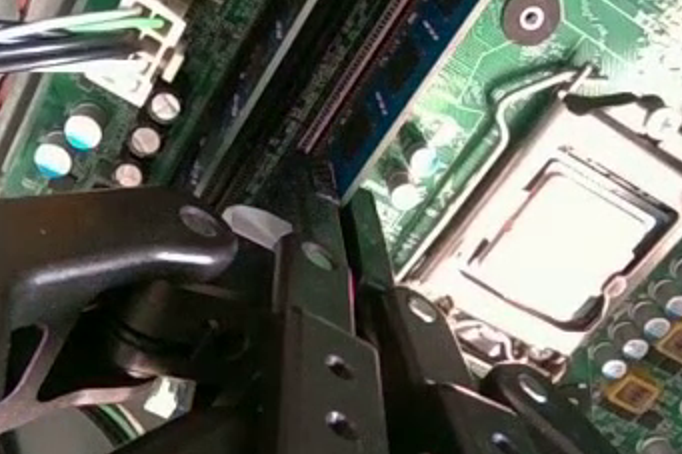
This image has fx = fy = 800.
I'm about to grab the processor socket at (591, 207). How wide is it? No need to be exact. about 5 cm
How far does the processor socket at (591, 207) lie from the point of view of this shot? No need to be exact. about 18 cm
